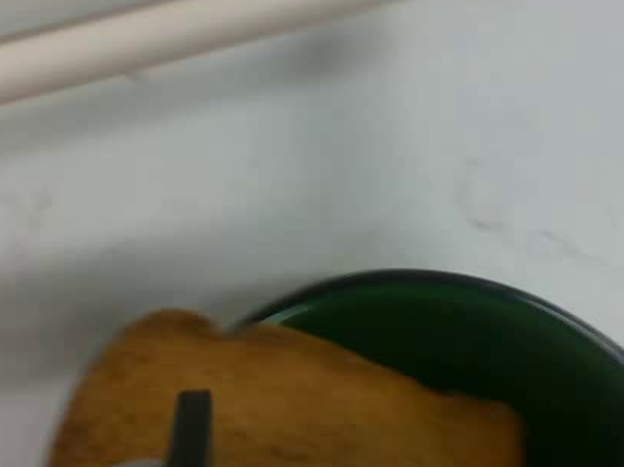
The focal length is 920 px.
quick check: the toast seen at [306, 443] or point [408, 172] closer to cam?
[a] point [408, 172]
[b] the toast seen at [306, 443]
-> [b]
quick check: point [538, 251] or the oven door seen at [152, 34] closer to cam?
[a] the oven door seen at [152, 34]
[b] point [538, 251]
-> [a]
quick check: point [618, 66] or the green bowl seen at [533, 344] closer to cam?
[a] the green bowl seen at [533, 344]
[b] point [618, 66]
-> [a]
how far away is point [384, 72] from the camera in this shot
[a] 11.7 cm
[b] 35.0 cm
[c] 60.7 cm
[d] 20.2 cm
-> [b]
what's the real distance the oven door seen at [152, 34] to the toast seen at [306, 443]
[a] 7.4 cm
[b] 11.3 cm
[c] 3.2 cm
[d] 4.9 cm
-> [b]
